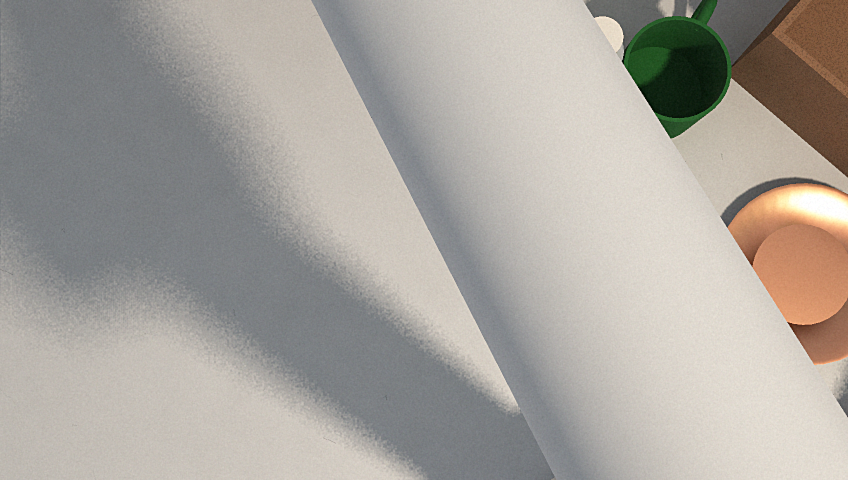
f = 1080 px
**Question:** Say how far the mug at (680, 67) is from the plate at (802, 261).
**Answer:** About 7.5 inches

**Question:** How far away from the viewer does the mug at (680, 67) sit?
**Answer:** About 35.5 inches

**Question:** Is pixel (274, 88) located more distant from the camera compared to pixel (410, 35)? (Y/N)
**Answer:** Y

**Question:** I'd like the distance from the camera to the plate at (802, 261).
**Answer:** About 35.0 inches

